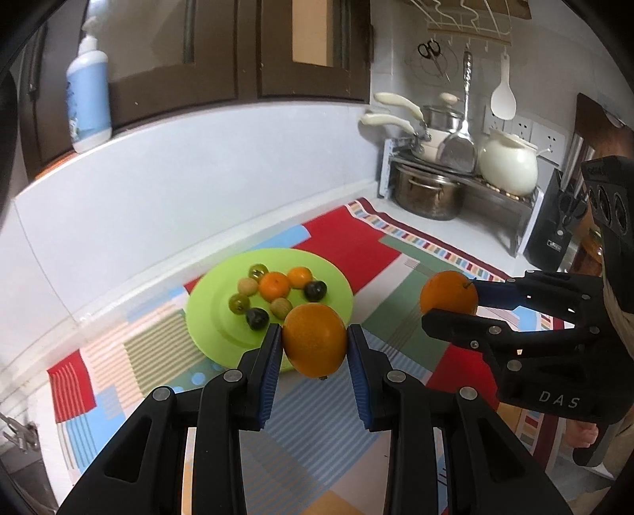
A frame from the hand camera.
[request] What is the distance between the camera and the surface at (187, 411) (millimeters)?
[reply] 64 mm
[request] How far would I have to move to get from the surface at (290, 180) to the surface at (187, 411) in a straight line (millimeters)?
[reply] 409 mm
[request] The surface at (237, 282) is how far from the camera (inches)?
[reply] 13.6 in
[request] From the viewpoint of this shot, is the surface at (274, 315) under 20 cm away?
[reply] no
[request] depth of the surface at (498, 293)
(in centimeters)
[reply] 13.0 cm
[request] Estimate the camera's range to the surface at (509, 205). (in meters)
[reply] 0.522 m
